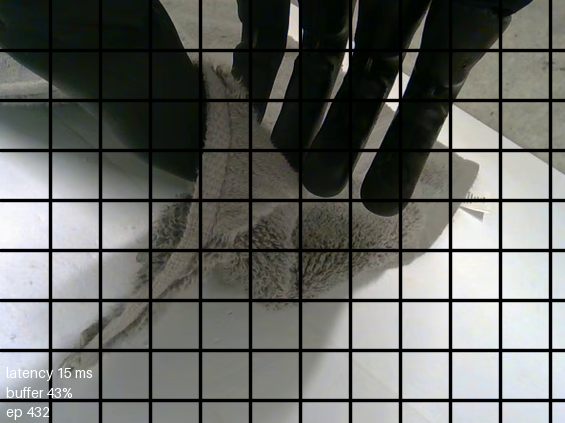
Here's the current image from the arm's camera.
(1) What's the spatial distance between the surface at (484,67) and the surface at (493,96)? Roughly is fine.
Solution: 4 centimeters
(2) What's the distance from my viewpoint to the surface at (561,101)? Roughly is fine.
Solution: 53 centimeters
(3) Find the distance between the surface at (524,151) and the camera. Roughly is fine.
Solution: 56 centimeters
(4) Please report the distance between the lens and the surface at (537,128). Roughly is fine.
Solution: 56 centimeters
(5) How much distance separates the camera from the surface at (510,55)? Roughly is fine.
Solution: 53 centimeters
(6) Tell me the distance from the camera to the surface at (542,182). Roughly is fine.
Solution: 49 centimeters
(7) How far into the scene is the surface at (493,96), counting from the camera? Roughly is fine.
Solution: 56 centimeters
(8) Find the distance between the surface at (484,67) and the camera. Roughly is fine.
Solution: 55 centimeters
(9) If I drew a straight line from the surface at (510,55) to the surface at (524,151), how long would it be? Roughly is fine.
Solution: 14 centimeters
